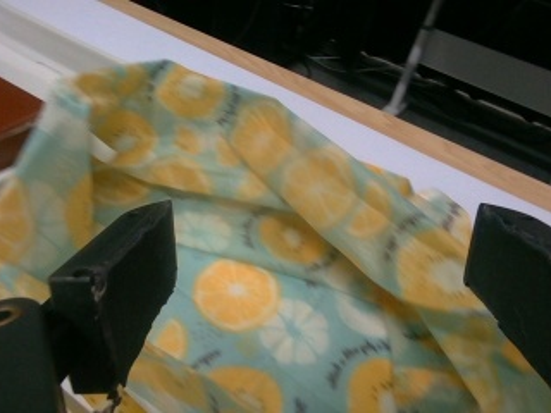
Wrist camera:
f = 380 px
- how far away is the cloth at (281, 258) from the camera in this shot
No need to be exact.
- 248 mm
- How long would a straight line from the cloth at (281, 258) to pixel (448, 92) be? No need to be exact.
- 2109 mm
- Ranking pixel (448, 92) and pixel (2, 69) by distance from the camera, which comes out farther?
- pixel (448, 92)
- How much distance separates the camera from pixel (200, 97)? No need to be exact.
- 256 mm
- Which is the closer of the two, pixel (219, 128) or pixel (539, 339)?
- pixel (539, 339)
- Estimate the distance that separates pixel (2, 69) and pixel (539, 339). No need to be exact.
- 459 mm
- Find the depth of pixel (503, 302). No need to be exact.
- 80 mm
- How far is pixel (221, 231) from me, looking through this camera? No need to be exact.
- 255 mm
